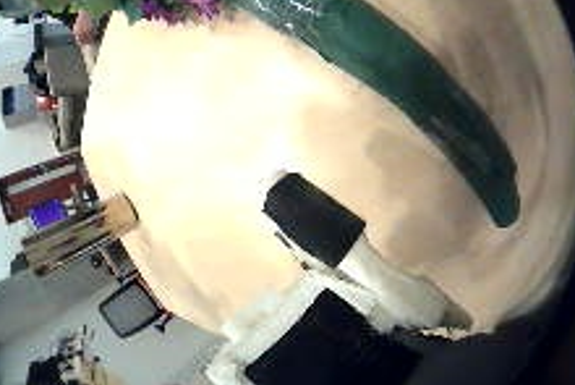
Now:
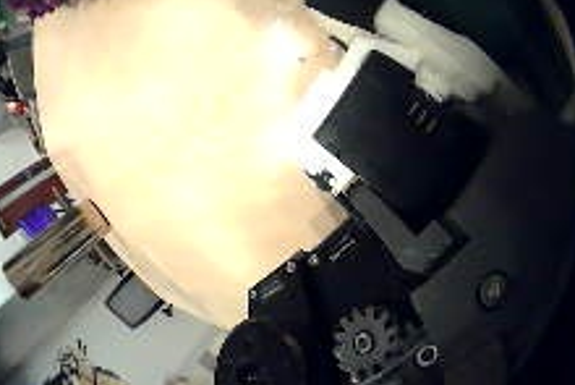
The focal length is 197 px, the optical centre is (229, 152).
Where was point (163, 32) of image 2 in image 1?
[263, 62]
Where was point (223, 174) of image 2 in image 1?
[288, 165]
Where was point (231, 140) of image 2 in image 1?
[301, 139]
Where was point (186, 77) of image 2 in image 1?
[276, 94]
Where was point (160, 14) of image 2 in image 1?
[263, 49]
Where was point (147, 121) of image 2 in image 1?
[230, 123]
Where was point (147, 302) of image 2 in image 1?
[143, 314]
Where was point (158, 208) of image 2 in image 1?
[212, 199]
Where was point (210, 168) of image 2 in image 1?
[279, 161]
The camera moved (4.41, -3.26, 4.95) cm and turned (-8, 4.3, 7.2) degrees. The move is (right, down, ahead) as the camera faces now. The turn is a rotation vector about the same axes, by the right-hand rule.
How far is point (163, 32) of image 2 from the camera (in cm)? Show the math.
Same point in image 1: (263, 62)
Lens distortion: too large to triangulate
Estimated depth ≈ 9.9 cm
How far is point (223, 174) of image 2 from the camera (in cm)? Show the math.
Same point in image 1: (288, 165)
Lens distortion: small
Without the rotation = (288, 165) rotated by (8, -4.3, -7.2) degrees = (272, 131)
Parallax in x = 272 − 223 = 49 px
Pixels from centre = 272 − 229 = 43 px
Depth = (focal length × move right − pixels from centre × move ahead) / parallax = (197 × 4.41 − 43 × 4.95) / 49 = (868.77 − 212.85) / 49 = 655.92 / 49 = 13.4 cm
